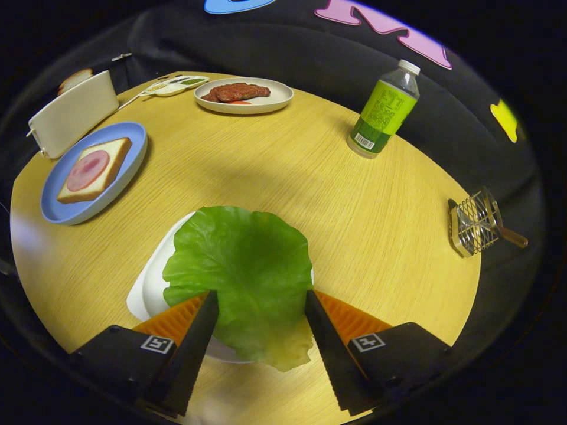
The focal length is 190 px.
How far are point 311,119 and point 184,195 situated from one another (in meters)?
0.28

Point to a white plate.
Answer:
(271, 103)

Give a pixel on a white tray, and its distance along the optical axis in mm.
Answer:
[150,289], 122 mm

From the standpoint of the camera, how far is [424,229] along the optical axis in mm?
237

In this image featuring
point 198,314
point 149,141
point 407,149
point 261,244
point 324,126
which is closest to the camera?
point 198,314

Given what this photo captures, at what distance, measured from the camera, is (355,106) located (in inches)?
17.27

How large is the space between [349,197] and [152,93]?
51.8 cm

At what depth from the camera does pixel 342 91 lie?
0.42m

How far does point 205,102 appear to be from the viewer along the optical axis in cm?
26.2

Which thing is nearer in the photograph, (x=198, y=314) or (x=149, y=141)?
(x=198, y=314)

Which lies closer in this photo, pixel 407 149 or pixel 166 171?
pixel 166 171

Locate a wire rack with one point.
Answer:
(478, 223)

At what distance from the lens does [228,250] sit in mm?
150

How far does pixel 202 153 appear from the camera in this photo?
0.763ft

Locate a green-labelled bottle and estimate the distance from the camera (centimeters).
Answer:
(384, 112), 20.9 centimeters

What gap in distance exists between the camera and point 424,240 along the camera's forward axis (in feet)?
0.74

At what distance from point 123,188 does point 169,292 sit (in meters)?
0.14

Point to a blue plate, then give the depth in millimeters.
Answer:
(129, 168), 160 millimeters

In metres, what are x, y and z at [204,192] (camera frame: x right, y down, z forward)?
(-0.086, -0.027, 0.200)

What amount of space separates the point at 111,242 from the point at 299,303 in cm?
19.8

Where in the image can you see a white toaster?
(73, 112)

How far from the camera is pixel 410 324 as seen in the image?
0.07m

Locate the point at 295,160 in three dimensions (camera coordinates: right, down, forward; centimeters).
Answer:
(1.7, -8.0, 25.4)
